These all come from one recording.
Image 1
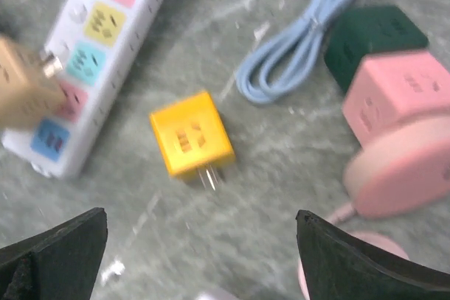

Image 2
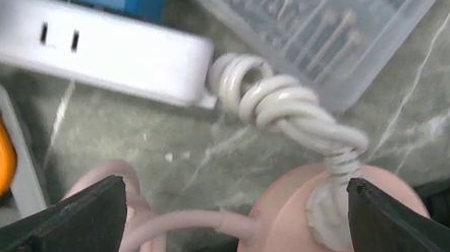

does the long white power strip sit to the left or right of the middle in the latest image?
left
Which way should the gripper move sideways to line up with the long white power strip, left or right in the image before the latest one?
left
